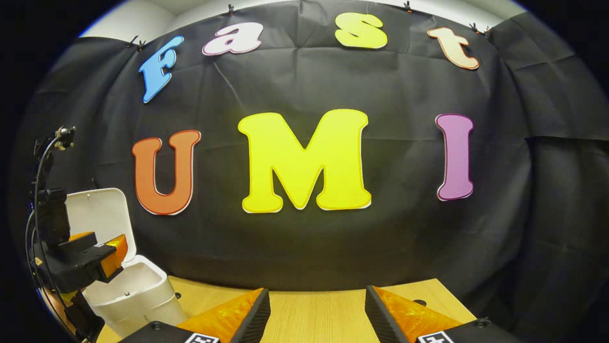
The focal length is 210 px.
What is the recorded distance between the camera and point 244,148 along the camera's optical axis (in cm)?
60.1

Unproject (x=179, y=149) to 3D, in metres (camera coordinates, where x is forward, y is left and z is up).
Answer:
(0.581, 0.404, 0.093)

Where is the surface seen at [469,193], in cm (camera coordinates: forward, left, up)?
(56.5, -59.0, -6.9)

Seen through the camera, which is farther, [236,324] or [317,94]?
[317,94]

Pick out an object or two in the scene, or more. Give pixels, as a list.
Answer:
- thin stalk (44, 156)

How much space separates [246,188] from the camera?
59.4cm

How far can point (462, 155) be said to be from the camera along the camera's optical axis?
568 millimetres

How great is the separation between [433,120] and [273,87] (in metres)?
0.542

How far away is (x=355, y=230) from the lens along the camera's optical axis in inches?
22.78

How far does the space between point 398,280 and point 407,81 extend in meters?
0.812

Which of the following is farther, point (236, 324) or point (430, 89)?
point (430, 89)

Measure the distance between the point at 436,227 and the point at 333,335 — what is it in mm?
509

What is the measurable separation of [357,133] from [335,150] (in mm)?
91

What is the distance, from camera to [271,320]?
448 millimetres

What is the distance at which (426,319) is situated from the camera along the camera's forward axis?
2.67 inches

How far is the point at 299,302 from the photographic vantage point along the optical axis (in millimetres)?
541

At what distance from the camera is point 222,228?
587 mm
